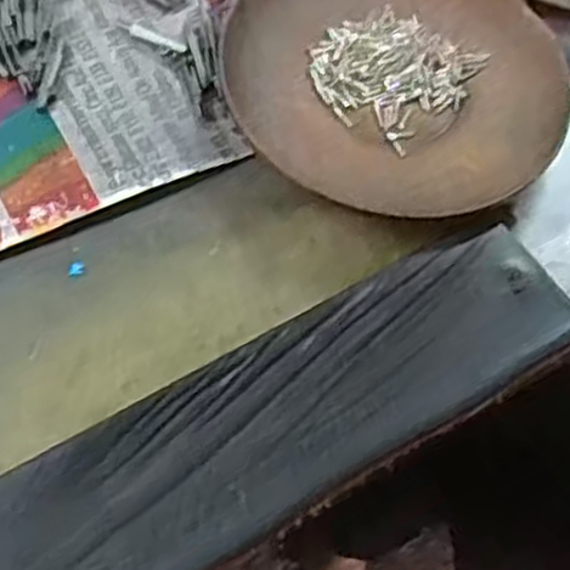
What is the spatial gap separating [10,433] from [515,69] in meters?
0.206

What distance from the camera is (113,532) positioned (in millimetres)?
244

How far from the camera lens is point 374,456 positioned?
0.264 metres

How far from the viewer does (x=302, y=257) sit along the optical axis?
0.298m

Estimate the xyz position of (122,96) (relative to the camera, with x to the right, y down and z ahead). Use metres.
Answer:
(-0.056, -0.065, 0.319)

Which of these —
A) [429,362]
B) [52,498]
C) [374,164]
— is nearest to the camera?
[52,498]

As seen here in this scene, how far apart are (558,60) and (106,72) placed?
155 millimetres

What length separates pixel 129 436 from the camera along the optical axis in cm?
25.6

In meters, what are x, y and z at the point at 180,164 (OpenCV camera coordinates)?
(-0.035, -0.040, 0.306)

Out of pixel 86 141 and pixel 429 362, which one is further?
pixel 86 141

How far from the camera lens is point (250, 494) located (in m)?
0.252

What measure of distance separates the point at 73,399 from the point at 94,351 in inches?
0.62

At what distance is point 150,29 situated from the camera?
0.333m

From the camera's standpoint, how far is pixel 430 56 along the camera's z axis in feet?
1.068

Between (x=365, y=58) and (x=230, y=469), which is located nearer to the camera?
(x=230, y=469)

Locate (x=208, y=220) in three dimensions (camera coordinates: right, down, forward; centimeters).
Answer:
(-2.5, -2.1, 30.3)

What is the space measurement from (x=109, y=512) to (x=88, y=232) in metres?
0.093

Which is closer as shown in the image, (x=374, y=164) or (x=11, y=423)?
(x=11, y=423)

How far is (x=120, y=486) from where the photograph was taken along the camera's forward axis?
24.9 centimetres

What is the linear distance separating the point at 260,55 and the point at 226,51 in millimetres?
13

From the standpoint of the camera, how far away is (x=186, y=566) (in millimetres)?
242

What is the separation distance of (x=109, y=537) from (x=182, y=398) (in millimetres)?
44

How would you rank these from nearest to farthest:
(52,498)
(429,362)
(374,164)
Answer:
1. (52,498)
2. (429,362)
3. (374,164)
